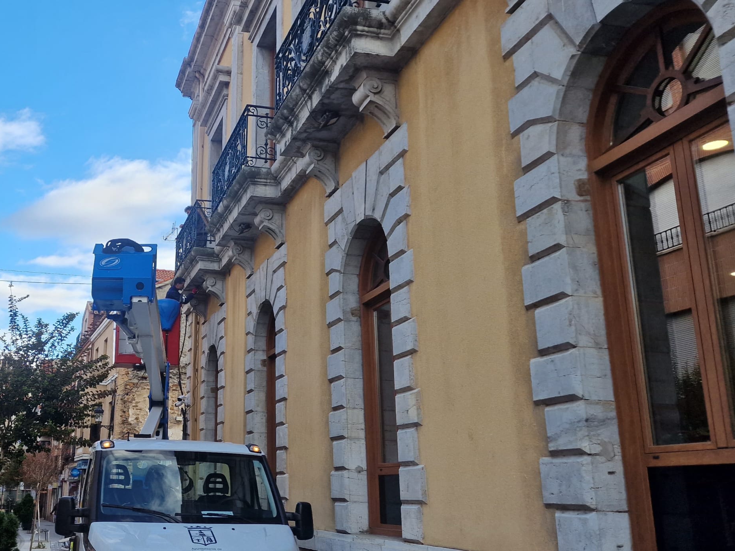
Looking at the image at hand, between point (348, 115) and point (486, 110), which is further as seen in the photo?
point (348, 115)

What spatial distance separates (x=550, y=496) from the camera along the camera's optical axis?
458cm

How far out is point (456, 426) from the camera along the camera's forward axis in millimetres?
5773

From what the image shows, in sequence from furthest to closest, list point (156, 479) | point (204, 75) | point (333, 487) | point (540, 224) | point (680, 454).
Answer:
point (204, 75) > point (333, 487) > point (156, 479) > point (540, 224) > point (680, 454)

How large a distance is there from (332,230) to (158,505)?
12.6 feet

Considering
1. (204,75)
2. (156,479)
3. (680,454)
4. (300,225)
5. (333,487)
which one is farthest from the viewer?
(204,75)

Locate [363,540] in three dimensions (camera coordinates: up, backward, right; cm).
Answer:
(-241, -708, -4)

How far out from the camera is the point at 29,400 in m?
20.0

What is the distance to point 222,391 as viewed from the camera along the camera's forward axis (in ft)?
45.2

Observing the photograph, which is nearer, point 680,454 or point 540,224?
point 680,454

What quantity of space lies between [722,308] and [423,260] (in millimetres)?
2815

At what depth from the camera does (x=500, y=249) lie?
211 inches

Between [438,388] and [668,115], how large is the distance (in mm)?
2710

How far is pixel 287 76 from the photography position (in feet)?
29.9

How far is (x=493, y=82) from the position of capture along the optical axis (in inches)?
221

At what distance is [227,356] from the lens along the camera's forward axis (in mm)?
13504

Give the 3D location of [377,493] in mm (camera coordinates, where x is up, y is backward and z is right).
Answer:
(-2123, -7587, 100)

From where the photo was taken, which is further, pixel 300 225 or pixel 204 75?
pixel 204 75

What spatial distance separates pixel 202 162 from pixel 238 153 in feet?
18.8

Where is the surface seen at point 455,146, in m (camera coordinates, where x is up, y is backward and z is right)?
(1.00, -6.05, 0.69)

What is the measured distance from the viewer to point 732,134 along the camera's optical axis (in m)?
3.80

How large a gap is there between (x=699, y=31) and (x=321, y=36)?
14.7ft

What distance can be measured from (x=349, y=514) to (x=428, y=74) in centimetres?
419
